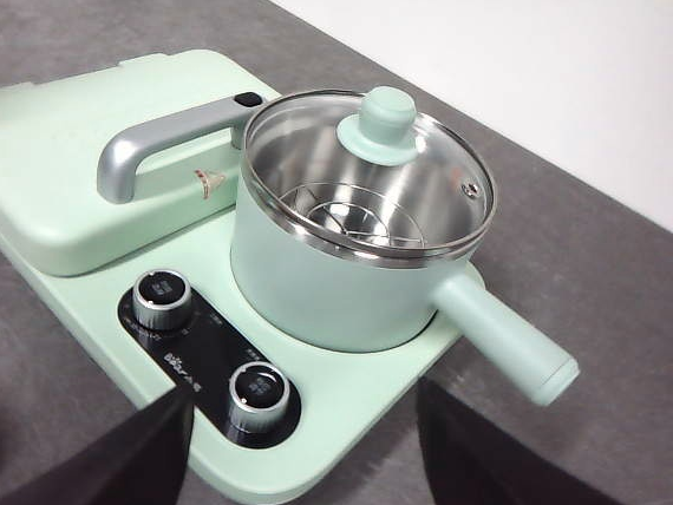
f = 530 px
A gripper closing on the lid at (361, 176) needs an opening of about 3.8 inches.
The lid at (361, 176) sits 13.8 inches from the camera.
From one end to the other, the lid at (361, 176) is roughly 6.1 inches.
